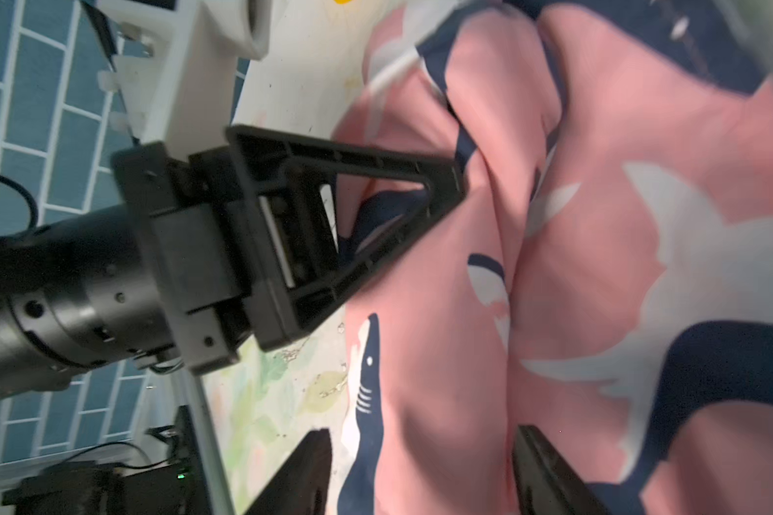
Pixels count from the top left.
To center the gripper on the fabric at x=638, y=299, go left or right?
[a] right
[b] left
a
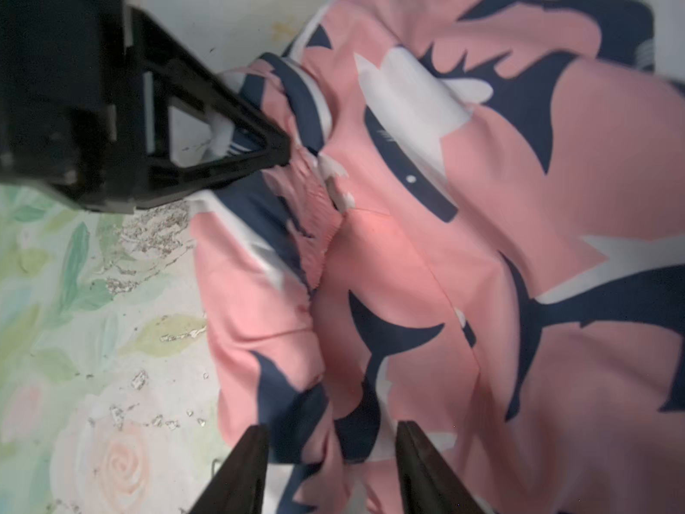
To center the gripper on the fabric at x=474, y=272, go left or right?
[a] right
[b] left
a
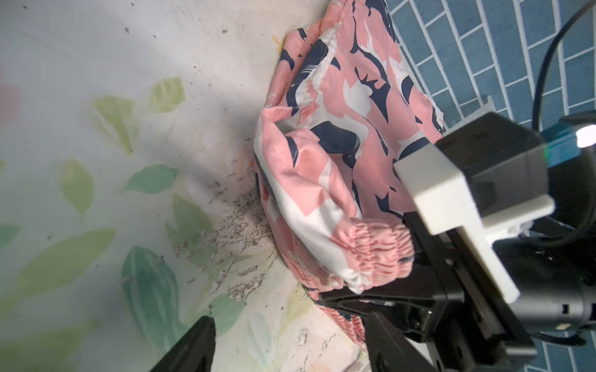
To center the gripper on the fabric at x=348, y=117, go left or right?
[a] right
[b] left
a
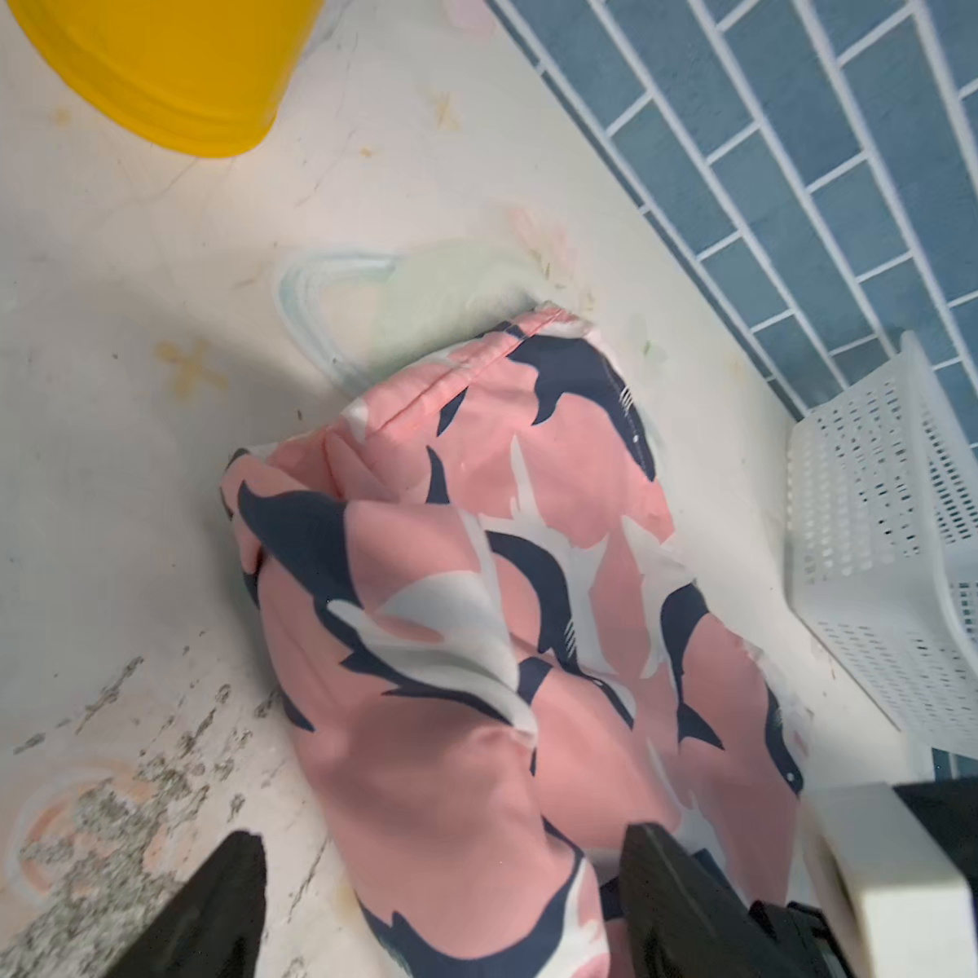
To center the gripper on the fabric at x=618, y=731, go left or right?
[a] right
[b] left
a
